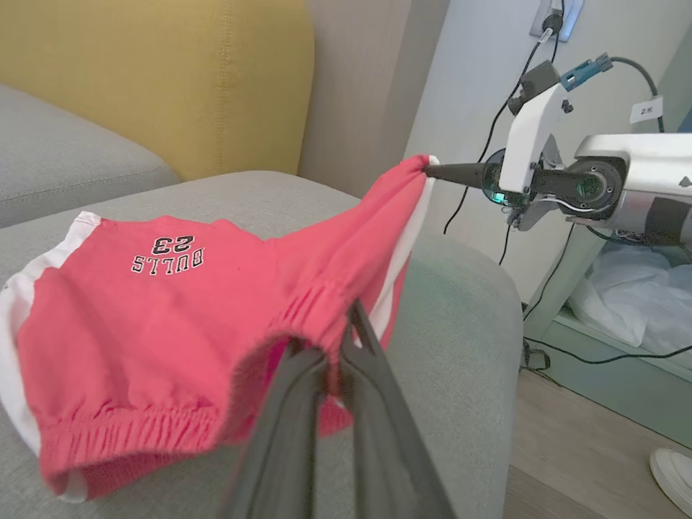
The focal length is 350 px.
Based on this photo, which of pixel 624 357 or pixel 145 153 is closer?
pixel 145 153

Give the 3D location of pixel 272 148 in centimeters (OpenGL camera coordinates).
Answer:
(-16.2, 24.2, -77.7)

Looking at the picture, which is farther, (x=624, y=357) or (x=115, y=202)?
(x=624, y=357)

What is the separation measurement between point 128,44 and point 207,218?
54.6 centimetres

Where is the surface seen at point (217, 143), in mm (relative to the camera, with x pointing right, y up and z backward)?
(-250, 226, -683)

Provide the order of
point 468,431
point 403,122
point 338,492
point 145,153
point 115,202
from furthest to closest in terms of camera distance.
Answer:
point 403,122 > point 145,153 > point 115,202 > point 468,431 > point 338,492

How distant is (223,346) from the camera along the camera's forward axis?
21.2cm

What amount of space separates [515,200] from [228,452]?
0.27 meters

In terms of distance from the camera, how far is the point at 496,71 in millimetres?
859

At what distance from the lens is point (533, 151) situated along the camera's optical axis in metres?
0.27

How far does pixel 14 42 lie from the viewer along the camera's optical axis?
89.6cm

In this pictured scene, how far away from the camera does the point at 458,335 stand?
355mm

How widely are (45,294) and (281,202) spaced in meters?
0.33

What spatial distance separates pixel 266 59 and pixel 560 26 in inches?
23.19

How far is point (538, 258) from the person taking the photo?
2.976ft

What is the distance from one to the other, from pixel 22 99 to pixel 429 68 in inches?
36.23

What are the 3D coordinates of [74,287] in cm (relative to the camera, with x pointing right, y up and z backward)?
(-18.5, -1.9, -22.8)

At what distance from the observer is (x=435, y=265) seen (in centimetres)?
45.9

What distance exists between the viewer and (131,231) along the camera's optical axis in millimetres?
319

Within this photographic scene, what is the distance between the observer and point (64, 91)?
2.752 ft

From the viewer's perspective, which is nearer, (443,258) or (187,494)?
(187,494)

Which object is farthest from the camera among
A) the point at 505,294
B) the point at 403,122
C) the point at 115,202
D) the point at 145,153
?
the point at 403,122

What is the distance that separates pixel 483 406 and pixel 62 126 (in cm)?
79.8
